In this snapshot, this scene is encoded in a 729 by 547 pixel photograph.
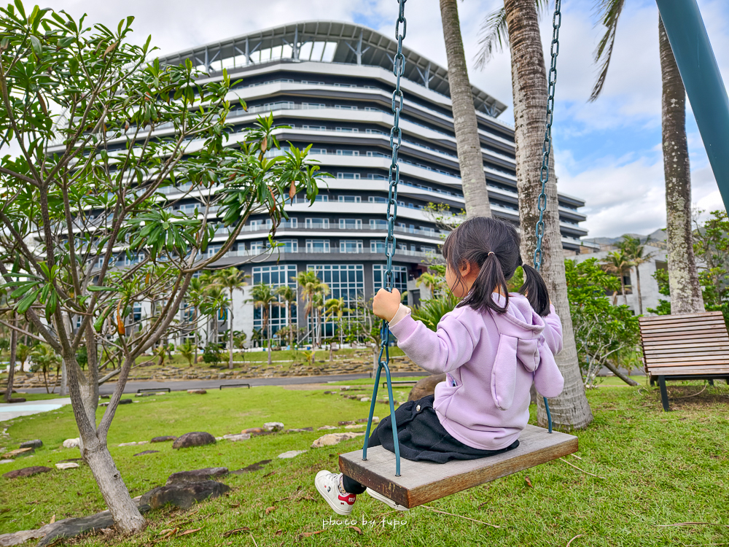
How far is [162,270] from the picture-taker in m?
5.11

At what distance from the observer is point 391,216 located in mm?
2031

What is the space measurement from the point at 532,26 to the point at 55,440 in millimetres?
11575

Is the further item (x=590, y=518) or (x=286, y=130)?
(x=286, y=130)

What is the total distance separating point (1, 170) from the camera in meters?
3.31

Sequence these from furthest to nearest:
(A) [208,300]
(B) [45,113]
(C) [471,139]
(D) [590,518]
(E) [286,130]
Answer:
(E) [286,130] > (C) [471,139] > (A) [208,300] > (B) [45,113] > (D) [590,518]

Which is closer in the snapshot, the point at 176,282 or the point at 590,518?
the point at 590,518

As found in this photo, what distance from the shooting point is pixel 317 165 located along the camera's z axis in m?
4.15

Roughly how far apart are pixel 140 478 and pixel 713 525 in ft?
20.4

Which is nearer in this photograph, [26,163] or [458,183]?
[26,163]

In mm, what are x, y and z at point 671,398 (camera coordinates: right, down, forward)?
(4141, 1685, 5703)

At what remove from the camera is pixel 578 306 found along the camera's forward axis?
7770mm

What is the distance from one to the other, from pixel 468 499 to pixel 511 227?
8.59 feet

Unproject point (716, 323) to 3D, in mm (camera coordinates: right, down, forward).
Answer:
(4513, 639, 5418)

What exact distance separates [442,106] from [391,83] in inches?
304

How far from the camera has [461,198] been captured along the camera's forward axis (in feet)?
167

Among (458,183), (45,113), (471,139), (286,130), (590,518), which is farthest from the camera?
(458,183)

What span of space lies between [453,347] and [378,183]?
42133 millimetres

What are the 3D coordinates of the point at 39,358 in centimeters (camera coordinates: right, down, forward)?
(-1601, 418, 2081)

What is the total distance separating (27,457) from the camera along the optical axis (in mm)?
7586

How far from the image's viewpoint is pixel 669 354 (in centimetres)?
541

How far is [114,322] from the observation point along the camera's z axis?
186 inches

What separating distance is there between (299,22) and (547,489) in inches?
1969
